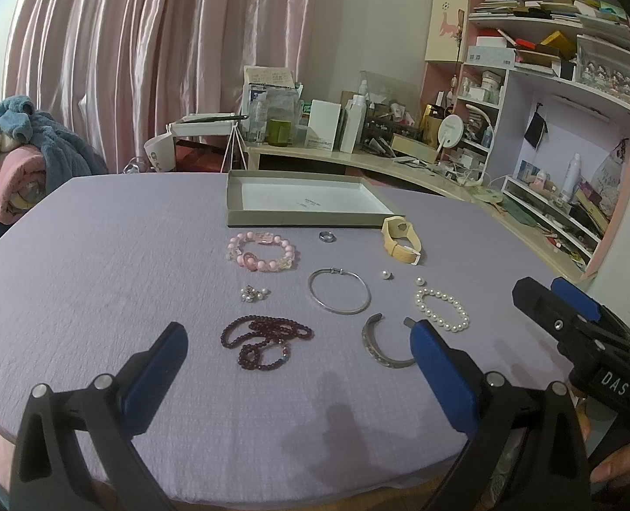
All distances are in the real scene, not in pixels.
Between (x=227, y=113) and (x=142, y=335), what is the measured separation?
3.515 ft

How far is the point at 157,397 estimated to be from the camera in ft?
0.230

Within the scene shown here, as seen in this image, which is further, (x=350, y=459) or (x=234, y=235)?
(x=234, y=235)

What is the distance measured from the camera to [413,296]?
0.313m

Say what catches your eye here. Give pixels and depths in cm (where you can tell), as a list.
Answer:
- shallow grey box tray (302,219): 39.8 cm
- cream watch (402,240)
- dark red bead string (265,341)
- small ring (327,236)
- open silver cuff (375,349): 23.6 cm
- pink bead bracelet (263,251)

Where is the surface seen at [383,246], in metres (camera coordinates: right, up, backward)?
(0.105, 0.013, -0.401)

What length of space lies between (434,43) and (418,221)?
49.36 inches

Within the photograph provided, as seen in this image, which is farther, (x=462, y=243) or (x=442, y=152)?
(x=442, y=152)

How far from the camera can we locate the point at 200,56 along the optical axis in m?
0.814

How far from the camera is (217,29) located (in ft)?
2.535

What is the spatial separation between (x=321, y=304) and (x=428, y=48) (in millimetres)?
1551

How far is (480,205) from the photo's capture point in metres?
0.806

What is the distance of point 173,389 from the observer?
168 millimetres

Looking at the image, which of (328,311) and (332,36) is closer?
(328,311)

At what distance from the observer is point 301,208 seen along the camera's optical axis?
1.520 ft

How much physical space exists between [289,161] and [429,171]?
0.604 metres

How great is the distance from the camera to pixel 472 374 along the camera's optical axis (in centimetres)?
7.1

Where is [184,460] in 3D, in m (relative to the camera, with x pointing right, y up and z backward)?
(-0.085, -0.139, -0.124)
